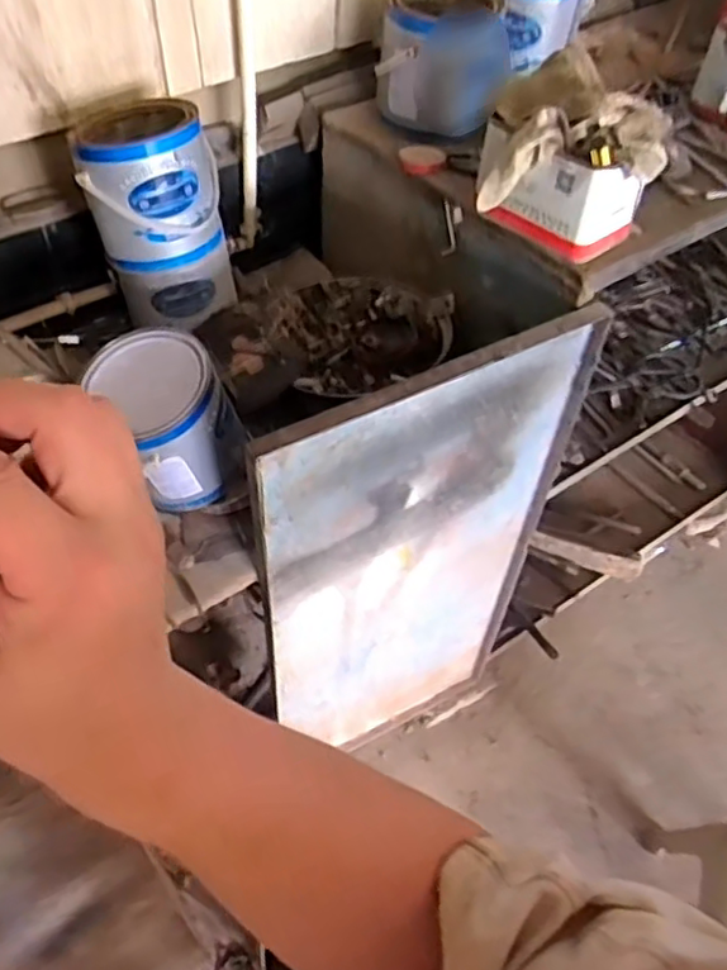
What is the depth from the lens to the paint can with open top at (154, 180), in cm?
95.7
